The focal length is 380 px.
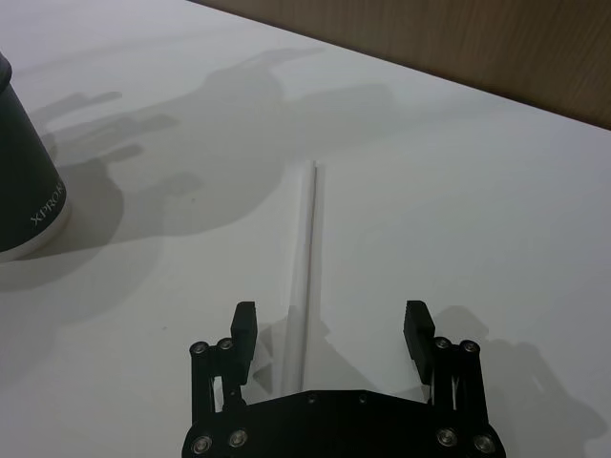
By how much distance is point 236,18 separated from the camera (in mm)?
413

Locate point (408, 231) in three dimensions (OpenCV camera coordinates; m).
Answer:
(0.061, 0.001, 0.226)

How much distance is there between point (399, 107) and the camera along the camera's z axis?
0.302 metres

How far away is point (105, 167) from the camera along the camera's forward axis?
262mm

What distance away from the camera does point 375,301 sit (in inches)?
7.75

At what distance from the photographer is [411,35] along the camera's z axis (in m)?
0.324

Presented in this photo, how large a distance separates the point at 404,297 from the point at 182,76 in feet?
0.899

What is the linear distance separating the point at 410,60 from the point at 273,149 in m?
0.168

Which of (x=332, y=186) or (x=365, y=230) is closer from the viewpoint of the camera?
(x=365, y=230)

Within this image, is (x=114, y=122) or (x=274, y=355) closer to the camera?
(x=274, y=355)

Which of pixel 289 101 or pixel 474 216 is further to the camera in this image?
pixel 289 101

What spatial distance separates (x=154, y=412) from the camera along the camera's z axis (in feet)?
0.530

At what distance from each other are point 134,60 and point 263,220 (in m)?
0.242

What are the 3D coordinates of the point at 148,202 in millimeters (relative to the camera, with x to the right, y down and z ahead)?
(-102, -17, 240)

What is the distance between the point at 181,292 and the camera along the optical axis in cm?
19.9

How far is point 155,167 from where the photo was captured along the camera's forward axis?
261 millimetres

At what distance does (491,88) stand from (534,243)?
160mm
